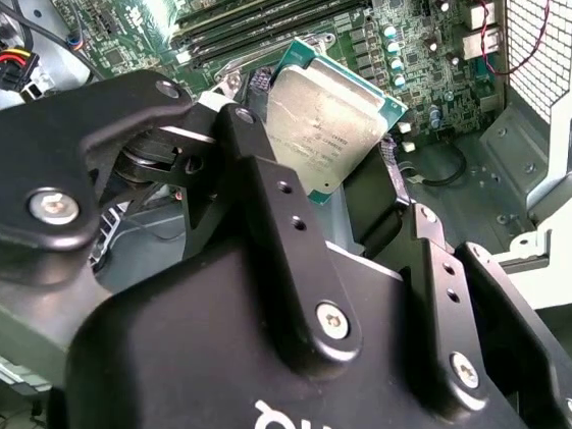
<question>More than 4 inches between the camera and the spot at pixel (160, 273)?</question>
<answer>No.</answer>
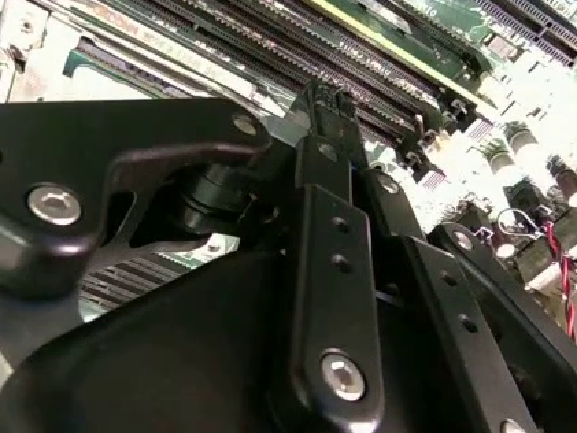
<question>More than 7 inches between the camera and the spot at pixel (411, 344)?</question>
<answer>No.</answer>
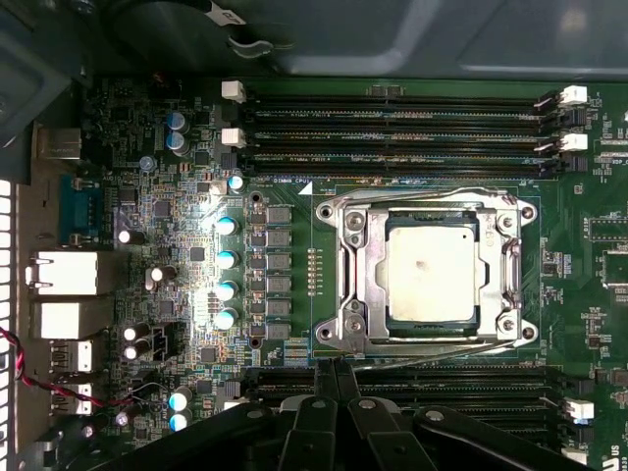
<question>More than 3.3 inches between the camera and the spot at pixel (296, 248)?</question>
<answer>Yes.</answer>
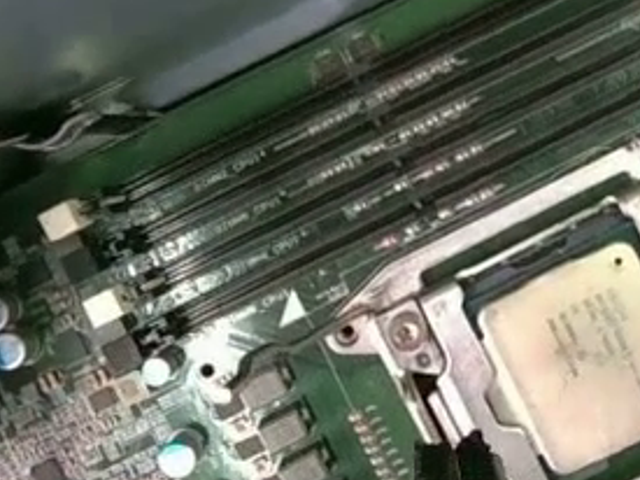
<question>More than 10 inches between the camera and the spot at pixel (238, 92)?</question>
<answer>No.</answer>
